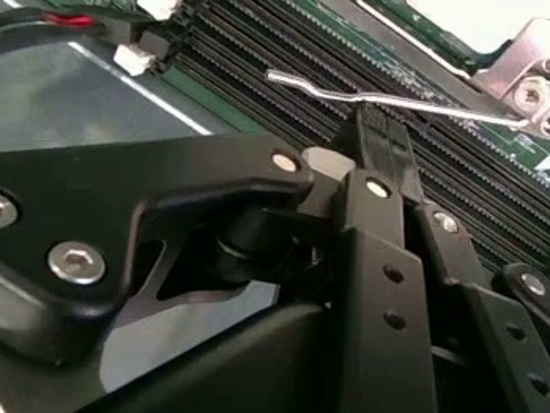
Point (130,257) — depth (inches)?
It's 3.1 inches away.
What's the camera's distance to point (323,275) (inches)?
Estimated at 4.0 inches.
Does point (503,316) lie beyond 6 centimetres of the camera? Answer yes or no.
yes
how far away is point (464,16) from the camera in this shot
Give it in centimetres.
Roughly 14.8 centimetres from the viewpoint.
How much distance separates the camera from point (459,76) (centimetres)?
Its depth is about 16.2 centimetres.
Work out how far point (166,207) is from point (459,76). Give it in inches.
approx 4.0 inches
